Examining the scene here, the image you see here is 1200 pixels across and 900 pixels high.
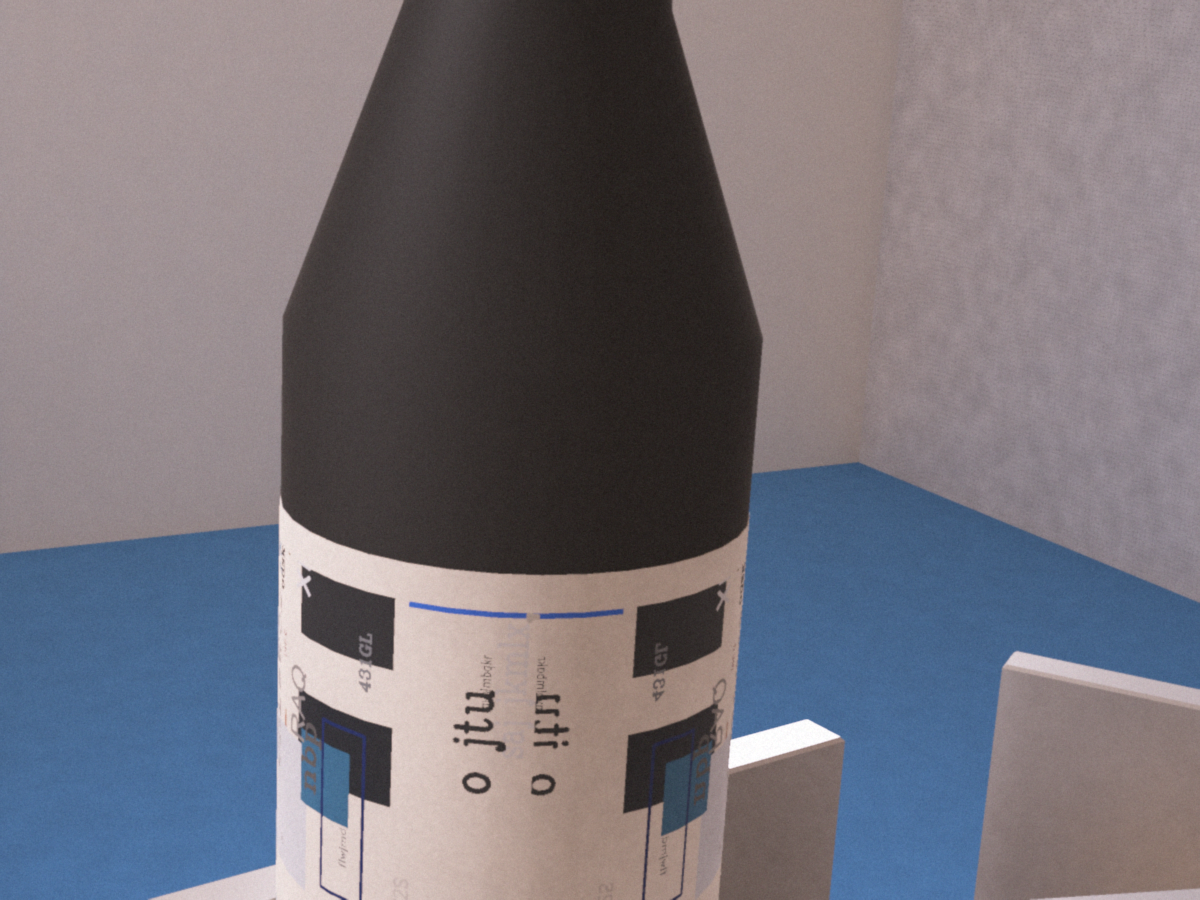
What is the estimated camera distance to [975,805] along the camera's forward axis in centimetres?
273.5

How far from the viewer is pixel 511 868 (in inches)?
8.19

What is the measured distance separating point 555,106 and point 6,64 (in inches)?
136.14

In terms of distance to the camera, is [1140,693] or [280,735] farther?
[1140,693]

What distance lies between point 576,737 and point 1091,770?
32.6cm

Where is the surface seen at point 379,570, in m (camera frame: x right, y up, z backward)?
(-0.025, -0.014, -0.202)

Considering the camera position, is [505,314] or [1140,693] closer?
[505,314]

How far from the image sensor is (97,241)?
3.557 meters

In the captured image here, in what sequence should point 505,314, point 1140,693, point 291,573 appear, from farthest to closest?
point 1140,693 > point 291,573 > point 505,314

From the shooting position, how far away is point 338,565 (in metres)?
0.206

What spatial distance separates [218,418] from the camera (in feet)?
12.402

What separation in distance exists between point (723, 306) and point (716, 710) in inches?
2.02

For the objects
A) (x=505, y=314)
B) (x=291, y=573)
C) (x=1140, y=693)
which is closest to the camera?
(x=505, y=314)

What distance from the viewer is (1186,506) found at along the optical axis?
12.314ft

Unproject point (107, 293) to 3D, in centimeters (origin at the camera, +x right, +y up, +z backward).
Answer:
(-100.5, 31.9, -359.3)

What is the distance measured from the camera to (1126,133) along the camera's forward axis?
3.813 meters

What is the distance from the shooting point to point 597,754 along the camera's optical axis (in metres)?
0.207

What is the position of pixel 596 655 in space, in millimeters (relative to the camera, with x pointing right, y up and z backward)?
(0, -24, -203)

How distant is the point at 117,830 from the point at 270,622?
85.3cm

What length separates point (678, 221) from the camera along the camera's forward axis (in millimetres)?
202

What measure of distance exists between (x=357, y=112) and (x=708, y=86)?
2.936ft

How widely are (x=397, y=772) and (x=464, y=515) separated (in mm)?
33
